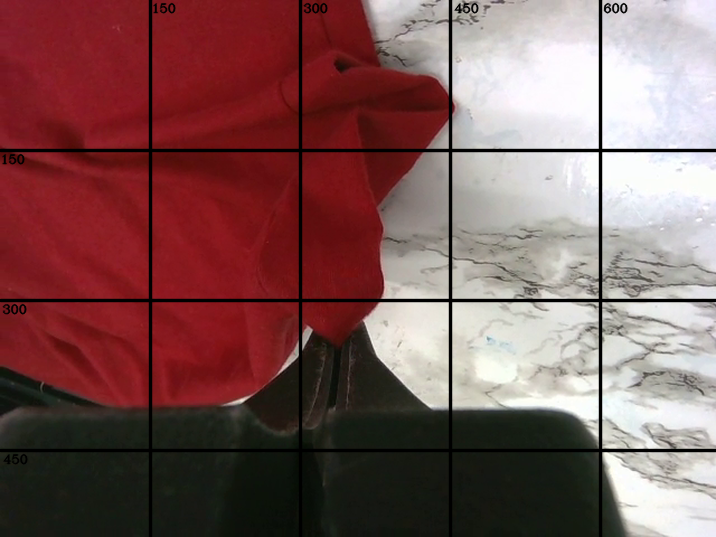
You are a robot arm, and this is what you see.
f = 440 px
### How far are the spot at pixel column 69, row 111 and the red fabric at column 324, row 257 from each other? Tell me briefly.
About 6.6 in.

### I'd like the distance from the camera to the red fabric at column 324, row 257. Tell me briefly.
5.4 in from the camera.

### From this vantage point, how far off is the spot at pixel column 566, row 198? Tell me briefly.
Estimated at 6.2 in.

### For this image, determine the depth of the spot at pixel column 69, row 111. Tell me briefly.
Approximately 8.3 in.

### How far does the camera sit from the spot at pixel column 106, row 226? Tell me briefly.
The spot at pixel column 106, row 226 sits about 9.5 in away.

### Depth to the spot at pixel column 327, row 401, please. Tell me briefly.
I'd estimate 3.3 in.

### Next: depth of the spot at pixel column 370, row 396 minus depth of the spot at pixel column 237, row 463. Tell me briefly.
Roughly 1.8 in farther from the camera.

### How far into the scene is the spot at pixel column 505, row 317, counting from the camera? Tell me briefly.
It's 7.6 in away.

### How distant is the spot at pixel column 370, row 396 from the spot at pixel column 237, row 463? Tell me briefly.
I get 1.9 in.

